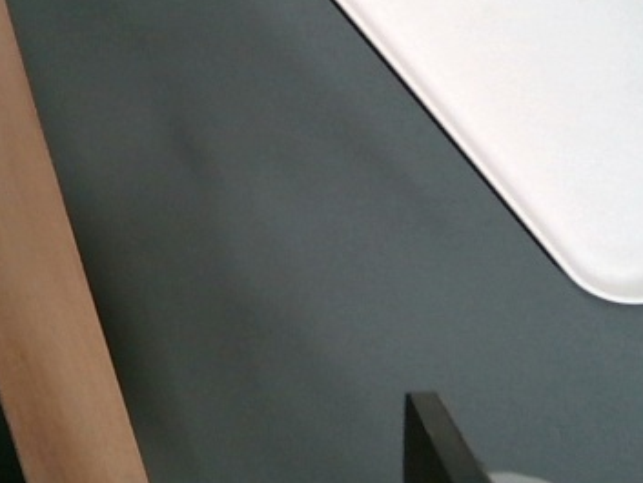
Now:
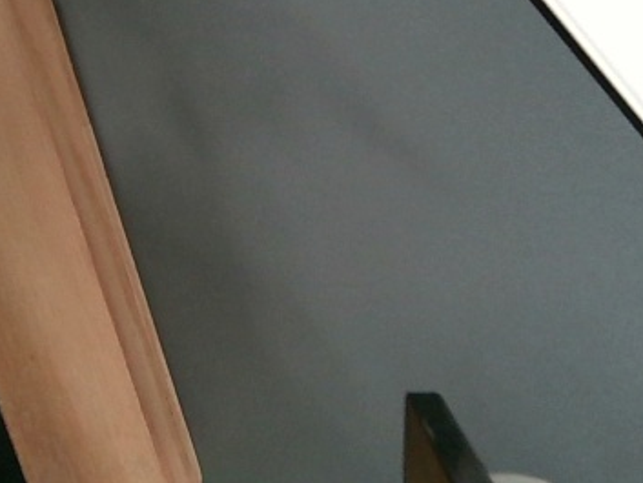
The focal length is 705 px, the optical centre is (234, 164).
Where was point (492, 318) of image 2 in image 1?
[369, 369]
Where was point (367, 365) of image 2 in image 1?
[255, 416]
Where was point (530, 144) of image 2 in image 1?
[395, 201]
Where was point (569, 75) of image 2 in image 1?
[425, 136]
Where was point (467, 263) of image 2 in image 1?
[343, 315]
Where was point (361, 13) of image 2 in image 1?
[237, 78]
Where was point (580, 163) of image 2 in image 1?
[440, 219]
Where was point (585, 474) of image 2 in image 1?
out of view
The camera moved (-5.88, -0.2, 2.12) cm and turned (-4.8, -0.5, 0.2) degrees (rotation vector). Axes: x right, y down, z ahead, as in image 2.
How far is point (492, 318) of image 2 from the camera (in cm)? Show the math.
Match in image 1: (369, 369)
Lens distortion: small
Corrected for the turn = (369, 369) rotated by (4.8, 0.5, -0.2) degrees = (373, 306)
Parallax in x = 373 − 492 = -119 px
Pixels from centre = 373 − 234 = 139 px
Depth = (focal length × move right − pixels from centre × move ahead) ÷ parallax = (705 × (-5.88) − 139 × 2.12) ÷ (-119) = (-4145.4 − 294.68) ÷ (-119) = -4440.08 ÷ (-119) = 37.3 cm
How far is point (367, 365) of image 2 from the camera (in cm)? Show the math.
Match in image 1: (255, 416)
Lens distortion: small
Corrected for the turn = (255, 416) rotated by (4.8, 0.5, -0.2) degrees = (261, 351)
Parallax in x = 261 − 367 = -106 px
Pixels from centre = 261 − 234 = 27 px
Depth = (focal length × move right − pixels from centre × move ahead) ÷ parallax = (705 × (-5.88) − 27 × 2.12) ÷ (-106) = (-4145.4 − 57.24) ÷ (-106) = -4202.64 ÷ (-106) = 39.6 cm
